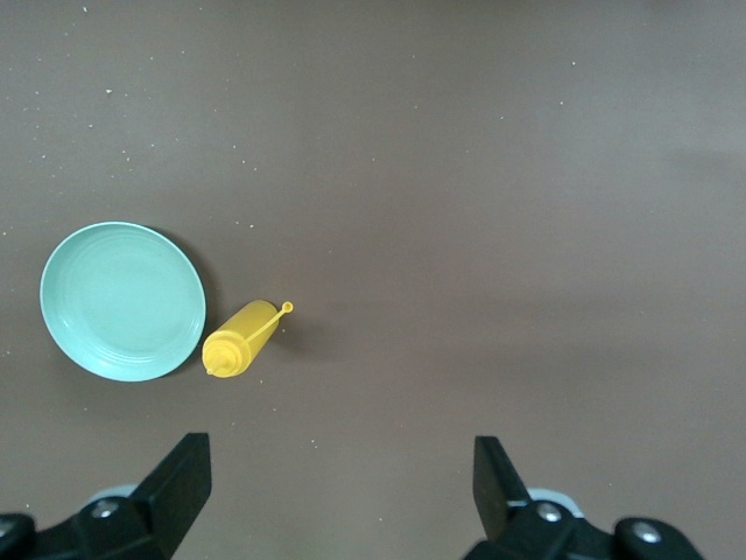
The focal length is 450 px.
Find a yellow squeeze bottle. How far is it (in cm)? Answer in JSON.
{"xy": [234, 344], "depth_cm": 42.4}
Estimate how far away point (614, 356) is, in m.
0.592
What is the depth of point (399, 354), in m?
0.584
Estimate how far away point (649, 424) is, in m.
0.610
